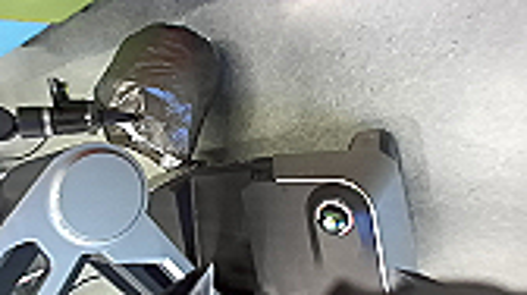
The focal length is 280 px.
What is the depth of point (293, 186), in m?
0.45
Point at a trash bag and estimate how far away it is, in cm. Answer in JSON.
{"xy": [158, 83], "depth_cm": 62.5}
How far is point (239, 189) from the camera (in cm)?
57.7
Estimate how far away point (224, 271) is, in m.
0.61
